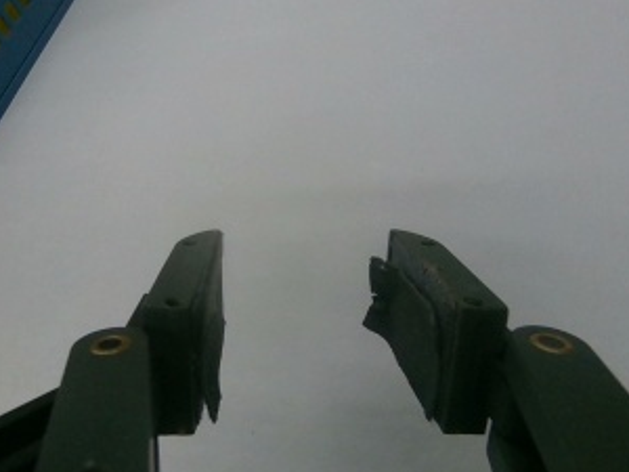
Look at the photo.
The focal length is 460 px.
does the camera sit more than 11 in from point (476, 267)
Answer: nope
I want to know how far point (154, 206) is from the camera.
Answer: 19.9 cm
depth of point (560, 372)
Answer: 6.5 cm
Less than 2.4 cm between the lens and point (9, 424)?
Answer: nope
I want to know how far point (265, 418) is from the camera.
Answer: 13.8 cm
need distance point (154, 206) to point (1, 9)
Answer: 21.3 cm
